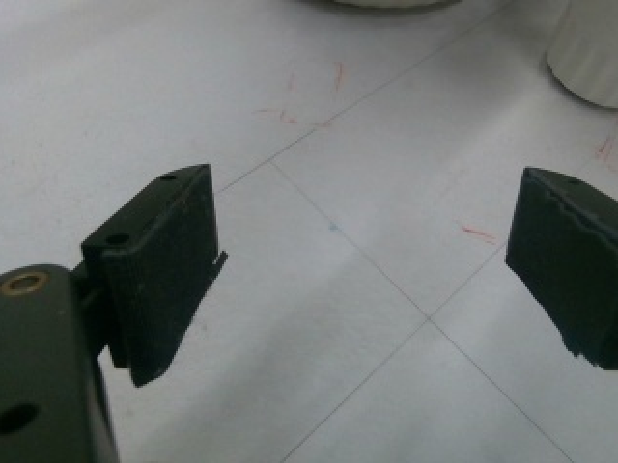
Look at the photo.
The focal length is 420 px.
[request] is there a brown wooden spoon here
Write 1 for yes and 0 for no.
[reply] 0
